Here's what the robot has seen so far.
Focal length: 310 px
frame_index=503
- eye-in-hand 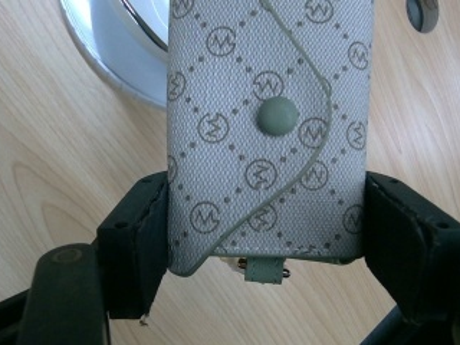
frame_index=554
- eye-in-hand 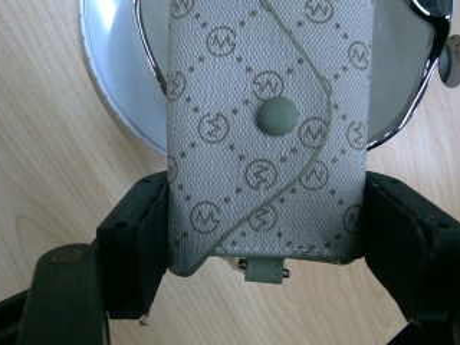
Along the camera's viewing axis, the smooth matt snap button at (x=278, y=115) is 3.2 in out.
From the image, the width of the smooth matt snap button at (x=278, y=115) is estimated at 0.4 in.
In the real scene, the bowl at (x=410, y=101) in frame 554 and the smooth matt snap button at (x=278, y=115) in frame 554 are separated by 3.3 in, point to point.
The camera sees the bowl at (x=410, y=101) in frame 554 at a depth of 5.3 in.
